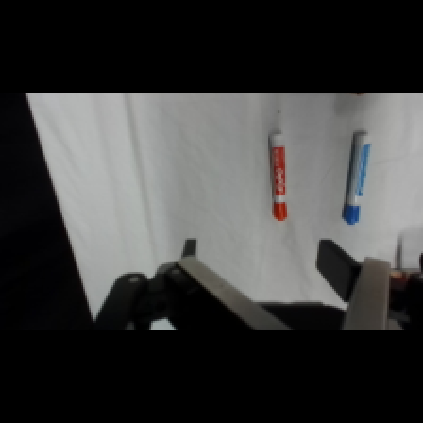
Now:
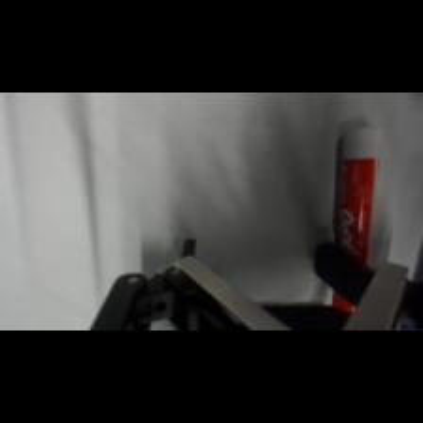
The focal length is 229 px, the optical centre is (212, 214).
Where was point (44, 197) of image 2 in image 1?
[178, 172]
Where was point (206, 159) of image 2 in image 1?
[249, 149]
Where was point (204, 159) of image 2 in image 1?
[248, 149]
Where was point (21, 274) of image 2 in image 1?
[168, 208]
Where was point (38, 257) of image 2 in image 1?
[176, 200]
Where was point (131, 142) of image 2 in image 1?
[216, 144]
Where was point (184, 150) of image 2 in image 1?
[239, 145]
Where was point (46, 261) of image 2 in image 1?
[179, 201]
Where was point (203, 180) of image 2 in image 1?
[248, 158]
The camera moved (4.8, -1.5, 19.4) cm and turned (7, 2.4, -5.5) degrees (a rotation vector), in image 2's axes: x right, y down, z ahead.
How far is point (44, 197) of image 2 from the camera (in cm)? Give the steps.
In image 1: (178, 172)
Lens distortion: small
Corrected for the turn = (178, 172) rotated by (-7, -2.4, 5.5) degrees = (172, 197)
Parallax in x = 172 - 44 = 128 px
Pixels from centre = 172 - 212 = -40 px
Depth = (focal length · move right - pixels from centre · move ahead) / parallax = (229 · 4.8 - (-40) · 19.4) / 128 = (1099.2 - (-776)) / 128 = 1875.2 / 128 = 14.7 cm
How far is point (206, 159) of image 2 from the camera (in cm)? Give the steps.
In image 1: (249, 149)
Lens distortion: small
Corrected for the turn = (249, 149) rotated by (-7, -2.4, 5.5) degrees = (243, 182)
Parallax in x = 243 - 206 = 37 px
Pixels from centre = 243 - 212 = 31 px
Depth = (focal length · move right - pixels from centre · move ahead) / parallax = (229 · 4.8 - 31 · 19.4) / 37 = (1099.2 - 601.4) / 37 = 497.8 / 37 = 13.5 cm
